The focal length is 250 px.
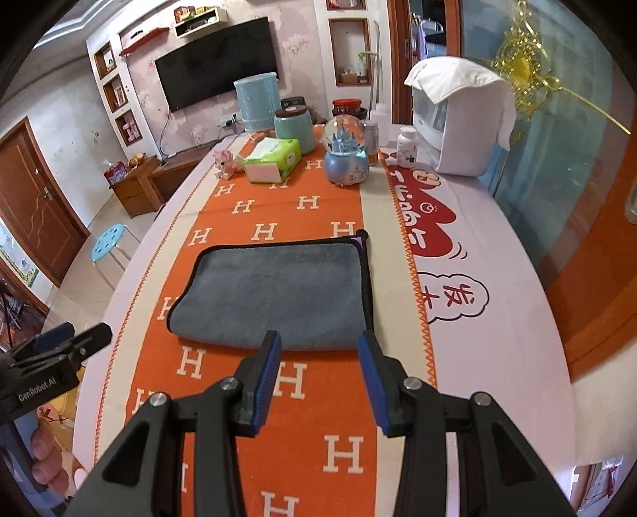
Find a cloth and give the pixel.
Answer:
(458, 75)

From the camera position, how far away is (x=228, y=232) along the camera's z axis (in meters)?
0.465

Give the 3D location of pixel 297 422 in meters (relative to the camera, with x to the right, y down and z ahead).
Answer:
(-0.027, 0.174, 0.245)

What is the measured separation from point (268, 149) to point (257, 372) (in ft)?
1.919

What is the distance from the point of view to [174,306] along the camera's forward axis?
329mm

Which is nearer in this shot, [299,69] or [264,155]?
[264,155]

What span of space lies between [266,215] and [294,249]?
132mm

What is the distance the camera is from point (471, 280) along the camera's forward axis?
1.104ft

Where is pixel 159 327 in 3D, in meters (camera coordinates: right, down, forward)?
(-0.273, 0.092, 0.344)

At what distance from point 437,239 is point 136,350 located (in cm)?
56.6

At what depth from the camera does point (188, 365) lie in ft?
0.984

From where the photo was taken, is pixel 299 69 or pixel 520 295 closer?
pixel 520 295

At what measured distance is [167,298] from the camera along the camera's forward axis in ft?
1.244

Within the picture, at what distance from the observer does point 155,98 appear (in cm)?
149.2

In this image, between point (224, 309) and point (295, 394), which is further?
point (224, 309)

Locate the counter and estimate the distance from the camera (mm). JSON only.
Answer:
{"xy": [498, 318], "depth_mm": 289}

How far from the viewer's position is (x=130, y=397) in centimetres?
26.4

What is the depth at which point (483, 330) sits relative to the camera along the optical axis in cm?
28.3

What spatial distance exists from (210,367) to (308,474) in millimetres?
192
